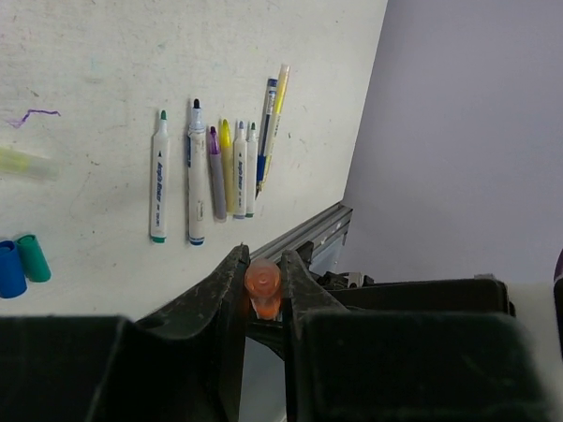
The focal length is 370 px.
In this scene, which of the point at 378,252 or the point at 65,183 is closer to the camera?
the point at 65,183

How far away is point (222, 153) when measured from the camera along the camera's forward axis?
358 millimetres

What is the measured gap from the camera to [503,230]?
0.670 metres

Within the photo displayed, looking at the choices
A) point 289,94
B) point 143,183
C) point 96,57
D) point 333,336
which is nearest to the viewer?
point 333,336

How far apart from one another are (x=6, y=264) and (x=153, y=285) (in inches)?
5.70

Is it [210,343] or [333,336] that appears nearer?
[333,336]

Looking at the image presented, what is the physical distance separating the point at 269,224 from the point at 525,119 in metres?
0.466

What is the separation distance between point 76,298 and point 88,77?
15.9cm

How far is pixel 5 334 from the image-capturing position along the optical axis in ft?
0.108

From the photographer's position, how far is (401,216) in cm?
75.9

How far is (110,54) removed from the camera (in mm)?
233

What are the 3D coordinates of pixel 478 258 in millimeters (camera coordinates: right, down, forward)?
(379, 92, 705)

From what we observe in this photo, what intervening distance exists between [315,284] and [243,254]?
4.0 cm

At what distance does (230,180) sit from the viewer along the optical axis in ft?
1.237

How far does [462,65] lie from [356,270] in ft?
1.535

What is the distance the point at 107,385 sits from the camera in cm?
3.4

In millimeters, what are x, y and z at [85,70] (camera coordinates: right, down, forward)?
(-120, -86, 223)

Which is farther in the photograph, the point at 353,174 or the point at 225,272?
the point at 353,174

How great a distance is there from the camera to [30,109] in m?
0.204

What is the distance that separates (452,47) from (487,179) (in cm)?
23.9

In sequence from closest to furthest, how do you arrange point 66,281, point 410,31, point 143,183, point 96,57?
point 96,57 < point 66,281 < point 143,183 < point 410,31

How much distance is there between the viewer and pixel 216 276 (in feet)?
0.359

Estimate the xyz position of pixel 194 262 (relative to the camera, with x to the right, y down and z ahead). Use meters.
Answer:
(-0.091, 0.054, 0.384)
